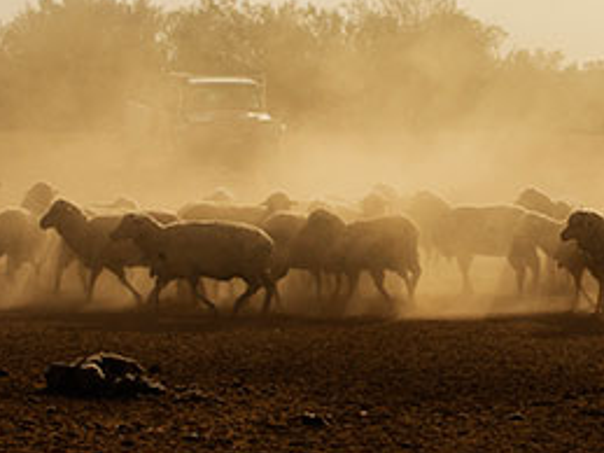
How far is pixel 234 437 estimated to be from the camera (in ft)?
50.2

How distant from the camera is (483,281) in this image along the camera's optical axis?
28.9m

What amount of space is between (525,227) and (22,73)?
54.1 metres

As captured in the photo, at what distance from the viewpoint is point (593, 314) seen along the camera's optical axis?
75.4 ft

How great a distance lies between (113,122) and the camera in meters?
67.6

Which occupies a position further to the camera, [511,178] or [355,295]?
[511,178]

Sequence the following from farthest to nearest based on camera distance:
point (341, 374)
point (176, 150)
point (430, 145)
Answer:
1. point (430, 145)
2. point (176, 150)
3. point (341, 374)

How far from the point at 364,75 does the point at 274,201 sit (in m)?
45.4

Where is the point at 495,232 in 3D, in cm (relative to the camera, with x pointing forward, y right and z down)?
(2614, 272, 9)

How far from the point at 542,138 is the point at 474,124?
29.7 feet

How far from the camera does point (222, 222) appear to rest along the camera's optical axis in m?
23.5

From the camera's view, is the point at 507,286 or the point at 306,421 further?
the point at 507,286

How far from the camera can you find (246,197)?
136ft

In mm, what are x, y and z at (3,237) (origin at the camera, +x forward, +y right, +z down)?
(25846, -4050, 135)

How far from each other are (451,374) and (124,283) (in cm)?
765

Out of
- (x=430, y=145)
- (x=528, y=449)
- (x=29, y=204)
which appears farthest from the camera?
(x=430, y=145)

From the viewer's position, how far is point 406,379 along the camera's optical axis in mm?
17731

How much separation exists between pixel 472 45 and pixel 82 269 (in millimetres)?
53063

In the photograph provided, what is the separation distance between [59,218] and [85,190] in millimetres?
21557

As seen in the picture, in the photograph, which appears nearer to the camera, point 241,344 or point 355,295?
point 241,344

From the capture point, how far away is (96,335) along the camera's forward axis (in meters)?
21.2

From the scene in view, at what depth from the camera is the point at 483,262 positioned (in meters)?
32.4

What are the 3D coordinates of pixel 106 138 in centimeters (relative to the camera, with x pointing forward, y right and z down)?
(5640, -584, -263)
